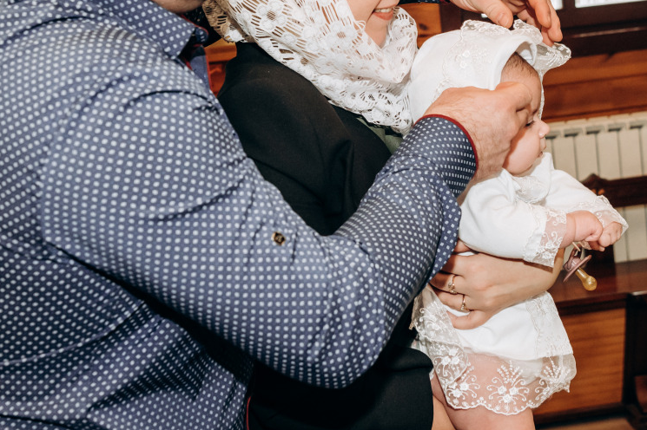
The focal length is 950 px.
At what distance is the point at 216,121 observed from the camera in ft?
2.99

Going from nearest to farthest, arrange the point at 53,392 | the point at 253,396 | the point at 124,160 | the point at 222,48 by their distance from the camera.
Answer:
1. the point at 124,160
2. the point at 53,392
3. the point at 253,396
4. the point at 222,48

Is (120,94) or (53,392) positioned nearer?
(120,94)

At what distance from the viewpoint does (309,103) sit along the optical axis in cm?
120

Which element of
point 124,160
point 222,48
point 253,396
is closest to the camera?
point 124,160

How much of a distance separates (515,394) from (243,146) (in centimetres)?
61

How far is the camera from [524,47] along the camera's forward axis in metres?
1.59

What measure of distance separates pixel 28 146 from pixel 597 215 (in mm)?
1042

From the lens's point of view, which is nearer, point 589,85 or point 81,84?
point 81,84

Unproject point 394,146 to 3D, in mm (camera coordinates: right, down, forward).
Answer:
(107, -104, 1414)

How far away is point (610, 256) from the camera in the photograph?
3.74m

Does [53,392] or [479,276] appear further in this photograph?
[479,276]

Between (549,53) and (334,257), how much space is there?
87 centimetres

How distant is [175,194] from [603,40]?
11.2 feet

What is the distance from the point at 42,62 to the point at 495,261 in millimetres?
817

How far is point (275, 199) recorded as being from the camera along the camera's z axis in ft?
3.02

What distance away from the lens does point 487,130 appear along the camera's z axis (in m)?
1.10

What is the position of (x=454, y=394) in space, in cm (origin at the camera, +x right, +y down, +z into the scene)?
(20, 27, 147)

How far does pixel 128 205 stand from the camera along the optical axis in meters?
0.87

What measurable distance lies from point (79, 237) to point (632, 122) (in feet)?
11.1

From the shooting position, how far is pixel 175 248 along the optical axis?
34.5 inches

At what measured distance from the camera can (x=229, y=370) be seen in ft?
3.76

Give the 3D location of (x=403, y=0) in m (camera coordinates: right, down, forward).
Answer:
(0.13, -0.36, 1.57)
